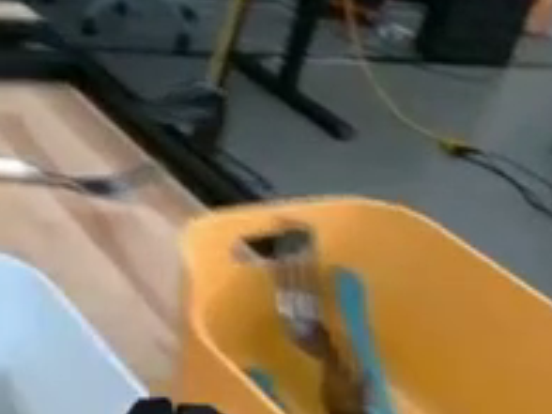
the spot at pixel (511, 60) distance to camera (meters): 4.97
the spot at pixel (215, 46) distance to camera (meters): 3.75
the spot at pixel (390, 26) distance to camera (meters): 4.69
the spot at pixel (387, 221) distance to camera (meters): 0.45
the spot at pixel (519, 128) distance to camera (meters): 4.05
